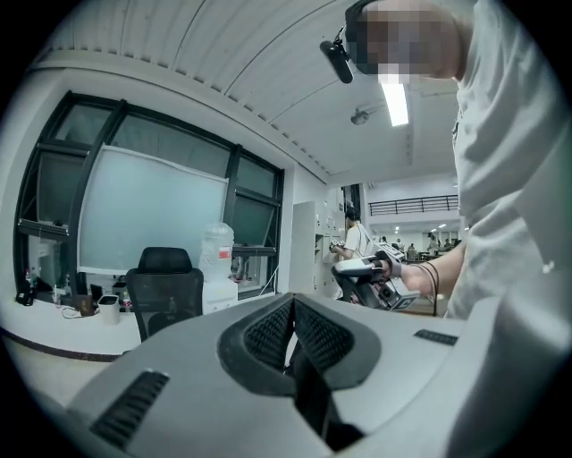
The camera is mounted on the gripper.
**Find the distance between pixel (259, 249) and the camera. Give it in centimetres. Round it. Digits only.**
201

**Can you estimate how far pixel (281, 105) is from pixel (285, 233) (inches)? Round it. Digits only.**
72

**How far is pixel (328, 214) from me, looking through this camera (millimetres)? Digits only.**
2090

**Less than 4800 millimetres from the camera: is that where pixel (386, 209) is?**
no

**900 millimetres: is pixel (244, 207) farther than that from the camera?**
yes

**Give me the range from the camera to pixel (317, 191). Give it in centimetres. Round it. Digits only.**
277

